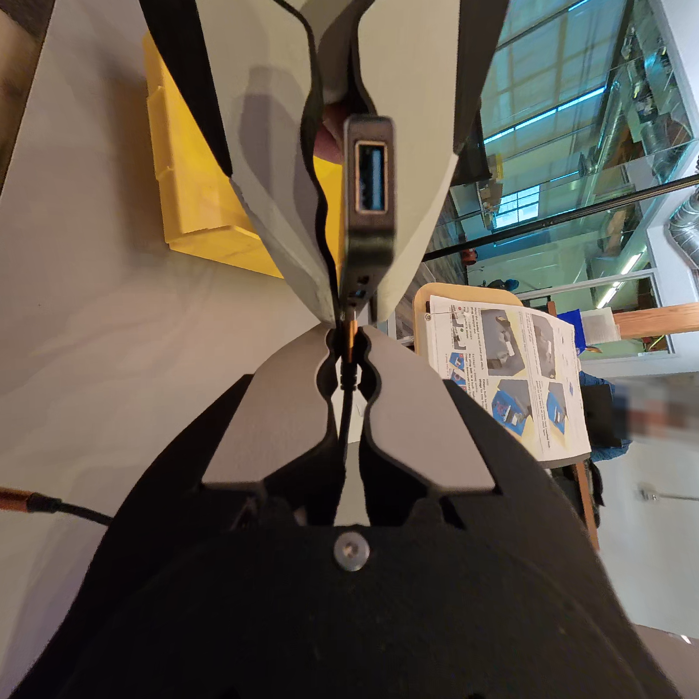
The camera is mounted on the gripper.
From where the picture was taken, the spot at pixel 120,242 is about 0.27 m away.
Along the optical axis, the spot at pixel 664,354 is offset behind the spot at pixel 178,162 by 2.81 m.
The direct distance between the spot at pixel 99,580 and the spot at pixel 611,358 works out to 4.40 m.
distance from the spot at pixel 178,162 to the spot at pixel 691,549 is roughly 5.31 m
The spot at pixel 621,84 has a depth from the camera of 4.04 m.
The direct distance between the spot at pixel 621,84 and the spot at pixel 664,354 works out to 3.86 m.
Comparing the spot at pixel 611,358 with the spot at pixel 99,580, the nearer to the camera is the spot at pixel 99,580.
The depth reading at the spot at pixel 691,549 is 3.14 m.
